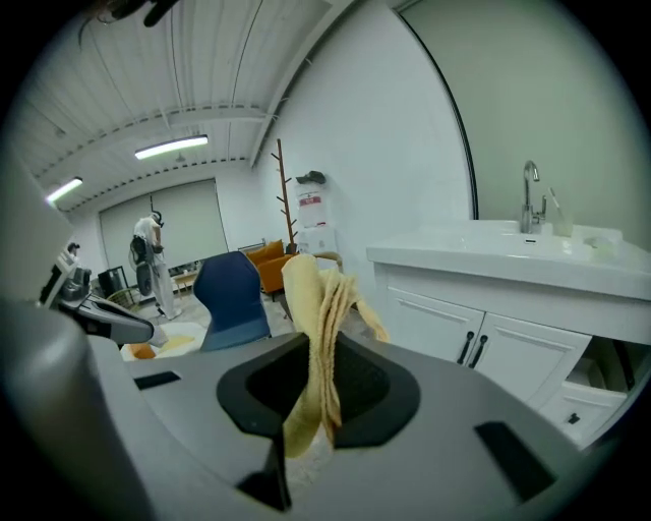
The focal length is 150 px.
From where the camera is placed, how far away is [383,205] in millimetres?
942

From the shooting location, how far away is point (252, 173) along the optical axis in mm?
3563

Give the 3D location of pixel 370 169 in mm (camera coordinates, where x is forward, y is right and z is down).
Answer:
(945, 309, -594)

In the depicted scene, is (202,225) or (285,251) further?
(202,225)

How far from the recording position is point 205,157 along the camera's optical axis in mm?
2706

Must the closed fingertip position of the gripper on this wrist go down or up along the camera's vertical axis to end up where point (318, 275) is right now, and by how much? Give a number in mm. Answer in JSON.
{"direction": "up", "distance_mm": 40}

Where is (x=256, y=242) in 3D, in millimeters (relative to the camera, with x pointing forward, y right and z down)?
(3860, -1812, -366)

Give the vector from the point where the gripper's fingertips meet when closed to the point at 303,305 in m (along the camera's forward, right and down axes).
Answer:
(-0.004, -0.008, -0.019)

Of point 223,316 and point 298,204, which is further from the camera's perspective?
point 298,204

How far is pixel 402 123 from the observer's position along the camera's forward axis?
66.4cm

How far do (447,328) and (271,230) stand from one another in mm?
3535

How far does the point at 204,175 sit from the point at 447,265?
4.725m

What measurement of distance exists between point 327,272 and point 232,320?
1.035 meters

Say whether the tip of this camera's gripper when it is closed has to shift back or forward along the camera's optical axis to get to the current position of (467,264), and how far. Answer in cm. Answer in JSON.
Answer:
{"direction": "forward", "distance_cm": 15.0}

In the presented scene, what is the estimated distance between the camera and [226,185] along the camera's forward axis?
130.14 inches

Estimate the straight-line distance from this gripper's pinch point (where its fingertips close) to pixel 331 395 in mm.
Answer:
53

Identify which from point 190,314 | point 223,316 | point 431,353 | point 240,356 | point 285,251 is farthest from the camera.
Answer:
point 285,251

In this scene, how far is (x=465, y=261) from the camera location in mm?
259

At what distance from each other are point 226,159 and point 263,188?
146.4 cm

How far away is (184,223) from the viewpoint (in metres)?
2.966

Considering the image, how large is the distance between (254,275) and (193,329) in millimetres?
977

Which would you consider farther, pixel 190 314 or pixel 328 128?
pixel 190 314

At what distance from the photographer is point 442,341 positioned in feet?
1.174

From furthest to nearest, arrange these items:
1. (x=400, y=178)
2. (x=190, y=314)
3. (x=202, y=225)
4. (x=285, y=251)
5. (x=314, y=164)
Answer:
(x=202, y=225), (x=285, y=251), (x=190, y=314), (x=314, y=164), (x=400, y=178)

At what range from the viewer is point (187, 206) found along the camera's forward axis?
2952mm

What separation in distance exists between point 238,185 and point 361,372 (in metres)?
4.466

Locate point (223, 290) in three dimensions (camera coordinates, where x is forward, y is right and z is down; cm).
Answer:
(89.5, -67.3, 22.4)
